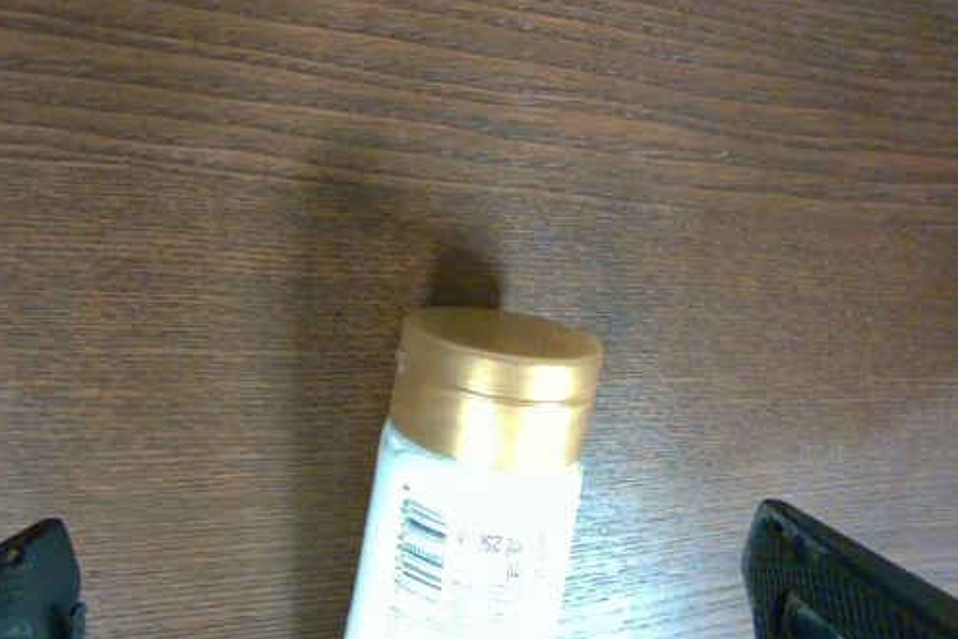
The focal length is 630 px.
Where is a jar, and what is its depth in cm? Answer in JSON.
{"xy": [475, 502], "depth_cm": 13.9}
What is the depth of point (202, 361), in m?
0.163
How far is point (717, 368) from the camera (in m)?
0.201
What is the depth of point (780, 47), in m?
0.176
